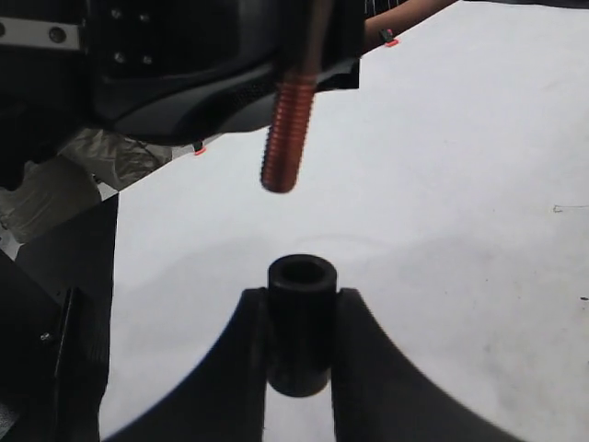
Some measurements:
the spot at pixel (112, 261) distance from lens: 19.8 inches
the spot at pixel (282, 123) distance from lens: 4.2 inches
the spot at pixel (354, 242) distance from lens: 14.4 inches
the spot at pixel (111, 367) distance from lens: 14.3 inches
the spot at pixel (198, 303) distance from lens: 15.2 inches
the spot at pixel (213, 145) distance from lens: 26.0 inches
